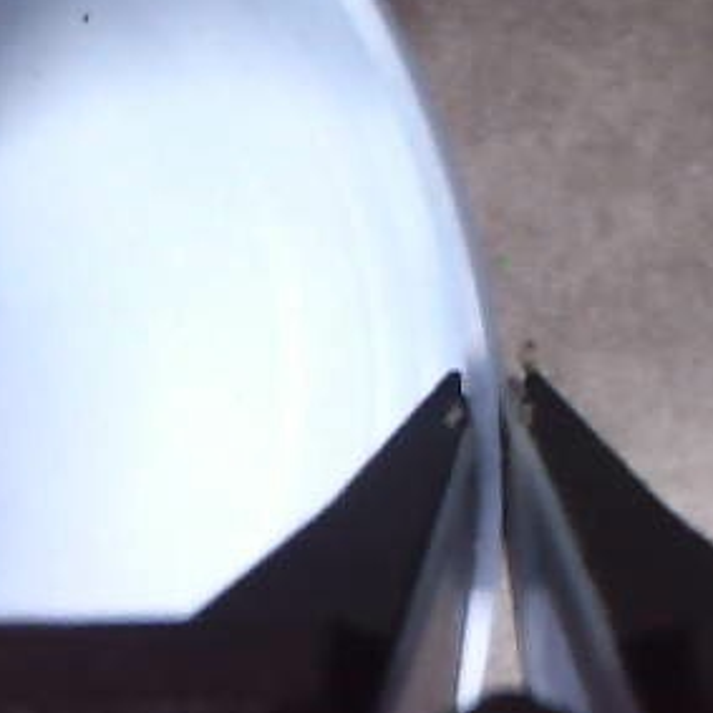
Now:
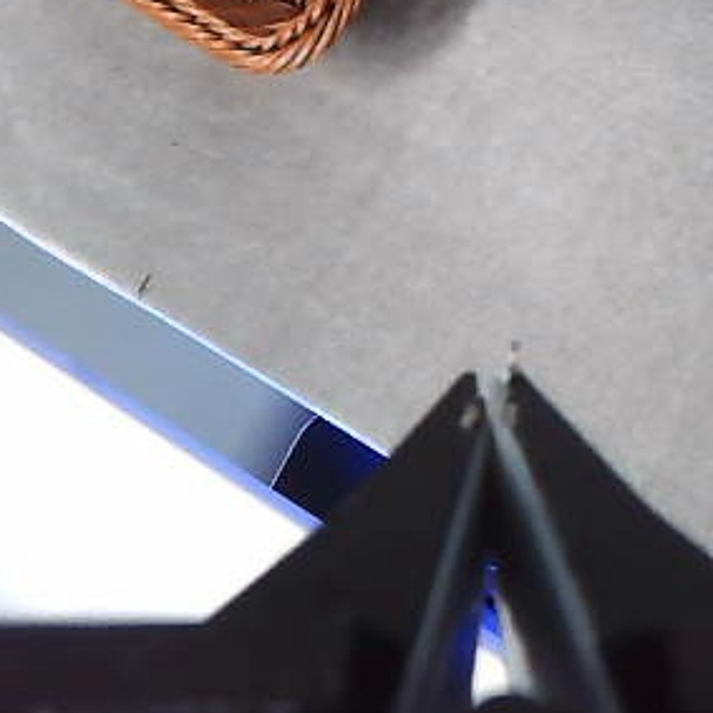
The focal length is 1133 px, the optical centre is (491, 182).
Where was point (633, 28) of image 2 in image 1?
hidden
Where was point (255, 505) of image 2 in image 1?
out of view
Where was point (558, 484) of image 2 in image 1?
on the gripper
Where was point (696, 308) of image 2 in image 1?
hidden
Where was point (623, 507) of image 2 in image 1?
on the gripper
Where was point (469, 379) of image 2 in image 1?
on the gripper
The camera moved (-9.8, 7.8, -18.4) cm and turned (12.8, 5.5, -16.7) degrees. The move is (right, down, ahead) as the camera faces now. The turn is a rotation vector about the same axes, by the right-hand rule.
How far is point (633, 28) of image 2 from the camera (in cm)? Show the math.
Match in image 1: hidden, so can't triangulate
Depth by eye ≈ 42.6 cm
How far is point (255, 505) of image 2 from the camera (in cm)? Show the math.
Match in image 1: out of view, so can't triangulate
Depth by eye ≈ 42.9 cm
